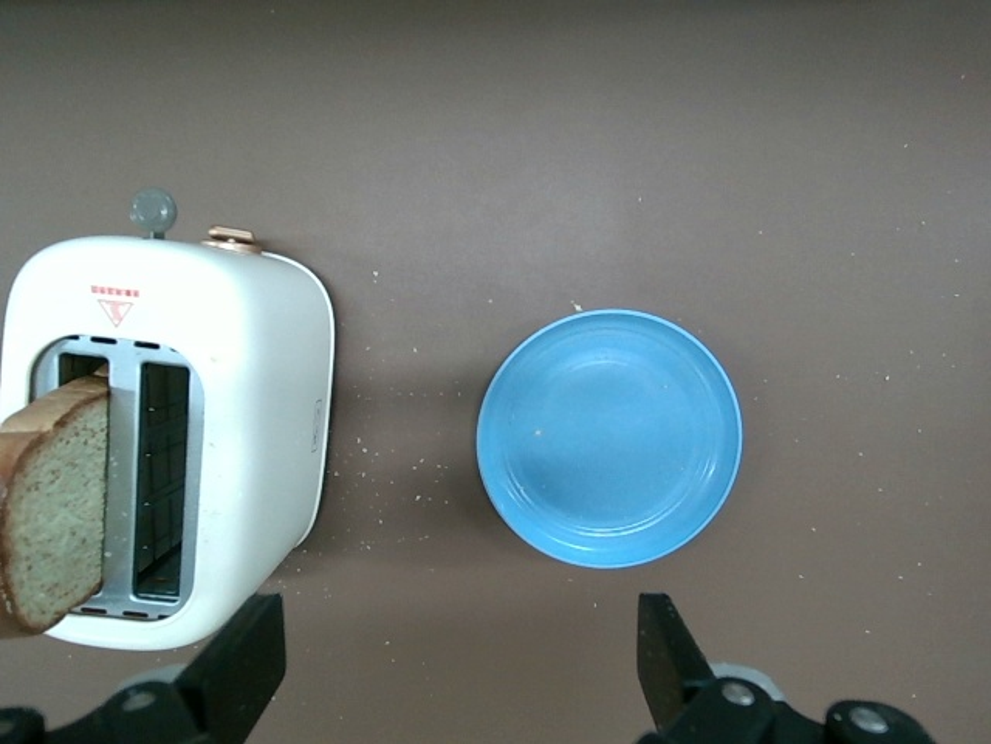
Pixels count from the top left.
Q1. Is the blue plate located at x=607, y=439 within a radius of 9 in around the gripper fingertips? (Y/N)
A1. N.

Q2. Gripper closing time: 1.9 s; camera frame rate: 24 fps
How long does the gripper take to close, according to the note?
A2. 1.9 s

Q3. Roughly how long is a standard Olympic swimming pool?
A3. An Olympic swimming pool is 50 metres long.

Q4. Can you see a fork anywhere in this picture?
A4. No, there is no fork in view.

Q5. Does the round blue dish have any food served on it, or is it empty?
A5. It is empty apart from a tiny crumb or so.

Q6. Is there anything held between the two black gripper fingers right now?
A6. No, nothing

